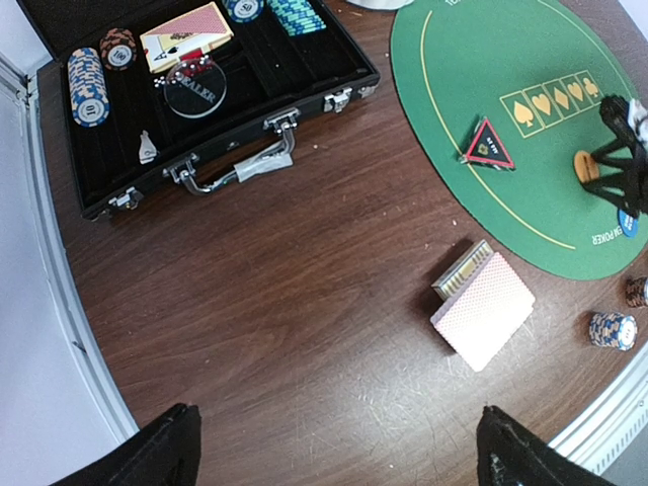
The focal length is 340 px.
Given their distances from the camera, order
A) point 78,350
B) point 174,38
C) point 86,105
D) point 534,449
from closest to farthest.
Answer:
point 534,449, point 86,105, point 174,38, point 78,350

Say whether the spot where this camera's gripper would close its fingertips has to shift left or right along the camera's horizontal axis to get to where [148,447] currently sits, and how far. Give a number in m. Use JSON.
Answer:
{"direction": "left", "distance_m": 0.047}

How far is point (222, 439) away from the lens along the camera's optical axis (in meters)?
0.272

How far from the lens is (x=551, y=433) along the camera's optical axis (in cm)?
30.5

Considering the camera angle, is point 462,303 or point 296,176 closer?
point 462,303

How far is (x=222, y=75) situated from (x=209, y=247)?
0.164 meters

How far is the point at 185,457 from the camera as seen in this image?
0.085m

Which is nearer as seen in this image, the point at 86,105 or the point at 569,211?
the point at 86,105

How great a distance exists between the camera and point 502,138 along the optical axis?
0.335m

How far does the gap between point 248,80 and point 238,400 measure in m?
0.300

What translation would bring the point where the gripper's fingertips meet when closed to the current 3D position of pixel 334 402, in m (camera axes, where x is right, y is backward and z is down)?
(0.001, -0.194, 0.081)

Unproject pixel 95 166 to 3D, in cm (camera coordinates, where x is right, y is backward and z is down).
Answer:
(-22.8, -26.6, -8.3)

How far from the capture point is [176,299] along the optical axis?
0.282 m

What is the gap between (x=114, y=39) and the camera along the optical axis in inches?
10.19

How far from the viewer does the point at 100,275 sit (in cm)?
27.6

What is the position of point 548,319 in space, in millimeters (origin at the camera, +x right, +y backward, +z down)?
(237, -319, 73)

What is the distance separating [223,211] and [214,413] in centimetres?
18.5

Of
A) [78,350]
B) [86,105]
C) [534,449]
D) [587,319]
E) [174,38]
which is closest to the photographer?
[534,449]

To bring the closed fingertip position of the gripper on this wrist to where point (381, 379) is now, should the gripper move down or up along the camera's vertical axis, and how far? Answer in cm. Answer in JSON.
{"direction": "down", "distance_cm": 6.1}

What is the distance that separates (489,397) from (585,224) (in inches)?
9.37

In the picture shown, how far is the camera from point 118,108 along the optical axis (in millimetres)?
281

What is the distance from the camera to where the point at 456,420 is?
11.66 inches

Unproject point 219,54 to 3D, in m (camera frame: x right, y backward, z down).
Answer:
(-0.114, -0.291, -0.200)

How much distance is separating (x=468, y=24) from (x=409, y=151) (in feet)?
0.732

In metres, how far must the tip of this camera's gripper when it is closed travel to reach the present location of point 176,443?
0.048

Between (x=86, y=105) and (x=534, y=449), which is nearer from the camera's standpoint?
(x=534, y=449)

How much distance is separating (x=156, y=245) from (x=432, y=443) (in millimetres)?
326
